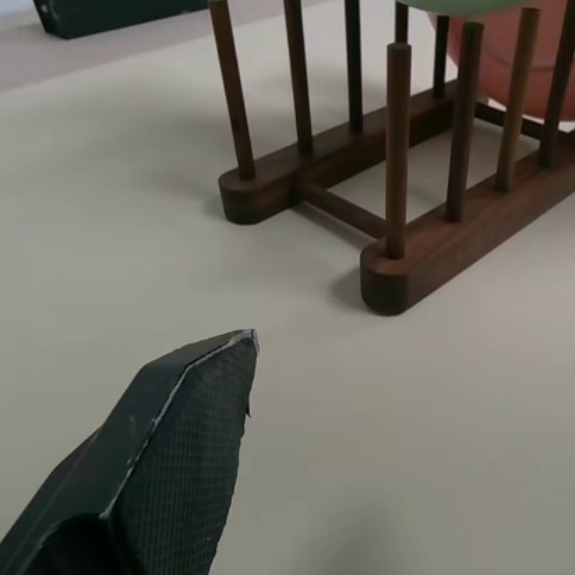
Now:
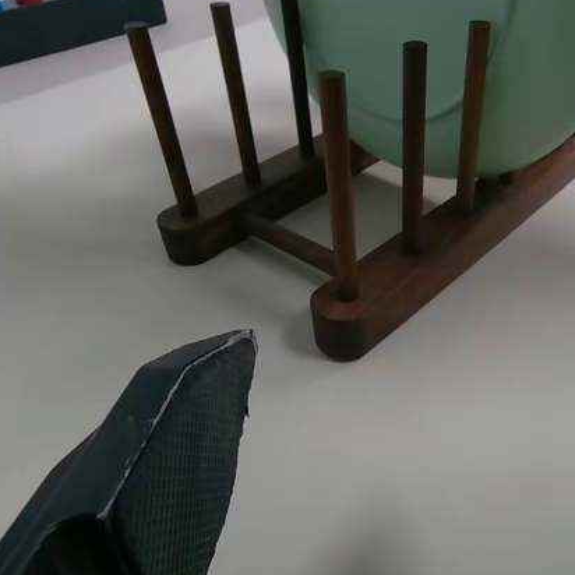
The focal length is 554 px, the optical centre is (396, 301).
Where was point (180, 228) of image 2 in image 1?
[239, 189]
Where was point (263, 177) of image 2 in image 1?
[315, 149]
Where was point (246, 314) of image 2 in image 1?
[295, 272]
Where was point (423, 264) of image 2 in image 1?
[464, 232]
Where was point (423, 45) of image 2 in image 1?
[480, 26]
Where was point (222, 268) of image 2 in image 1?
[276, 228]
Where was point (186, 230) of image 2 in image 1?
[244, 192]
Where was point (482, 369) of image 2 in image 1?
[515, 328]
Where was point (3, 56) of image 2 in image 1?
[69, 30]
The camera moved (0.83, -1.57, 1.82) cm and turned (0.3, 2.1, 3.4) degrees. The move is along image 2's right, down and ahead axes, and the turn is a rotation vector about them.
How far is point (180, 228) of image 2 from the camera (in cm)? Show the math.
In image 1: (239, 189)
Lens distortion: small
With the camera's turn undone = (239, 189) rotated by (-0.3, -2.1, -3.4) degrees = (211, 201)
Disparity in x = 211 - 180 = 31 px
Pixels from centre = 211 - 396 = -185 px
Depth = (focal length * move right - pixels from centre * move ahead) / disparity = (554 * 0.83 - (-185) * 1.82) / 31 = (459.82 - (-336.7)) / 31 = 796.52 / 31 = 25.7 cm
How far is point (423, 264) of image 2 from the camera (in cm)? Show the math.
In image 1: (464, 232)
Lens distortion: small
With the camera's turn undone = (464, 232) rotated by (-0.3, -2.1, -3.4) degrees = (439, 232)
Disparity in y = 232 - 264 = -32 px
Pixels from centre = 232 - 301 = -69 px
Depth = (focal length * move down - pixels from centre * move ahead) / disparity = (554 * (-1.57) - (-69) * 1.82) / (-32) = (-869.78 - (-125.58)) / (-32) = -744.2 / (-32) = 23.3 cm
